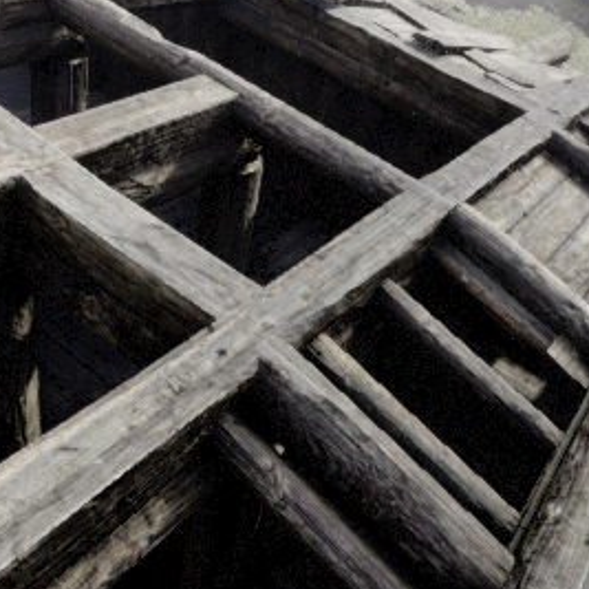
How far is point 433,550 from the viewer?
3837 millimetres

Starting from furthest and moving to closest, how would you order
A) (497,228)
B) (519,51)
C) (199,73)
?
(519,51) → (199,73) → (497,228)

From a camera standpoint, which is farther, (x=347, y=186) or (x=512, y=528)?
(x=347, y=186)

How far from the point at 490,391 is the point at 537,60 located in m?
6.28

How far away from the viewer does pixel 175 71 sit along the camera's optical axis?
653 cm

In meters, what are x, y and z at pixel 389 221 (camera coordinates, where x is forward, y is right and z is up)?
(5.23, 0.72, 0.55)

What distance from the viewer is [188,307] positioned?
4.44m

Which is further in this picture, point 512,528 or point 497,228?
point 497,228

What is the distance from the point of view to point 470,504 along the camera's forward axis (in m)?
4.26

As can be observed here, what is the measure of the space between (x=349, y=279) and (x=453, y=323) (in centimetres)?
461

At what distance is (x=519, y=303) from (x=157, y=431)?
2954 mm

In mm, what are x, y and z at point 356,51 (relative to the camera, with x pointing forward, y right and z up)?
(8155, 731, 2903)

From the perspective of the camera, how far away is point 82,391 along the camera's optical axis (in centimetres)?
770

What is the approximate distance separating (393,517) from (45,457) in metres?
1.70

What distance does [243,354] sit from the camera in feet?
13.7

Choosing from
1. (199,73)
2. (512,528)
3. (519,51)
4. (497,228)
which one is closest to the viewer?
(512,528)

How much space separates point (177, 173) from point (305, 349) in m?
2.32

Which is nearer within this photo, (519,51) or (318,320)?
(318,320)

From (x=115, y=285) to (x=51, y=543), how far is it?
176 cm

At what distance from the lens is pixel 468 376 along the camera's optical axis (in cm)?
488

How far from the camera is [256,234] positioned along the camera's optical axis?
9.81 meters

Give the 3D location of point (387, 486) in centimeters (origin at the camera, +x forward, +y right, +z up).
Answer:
(393, 52, -99)

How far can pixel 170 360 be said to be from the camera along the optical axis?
4065mm
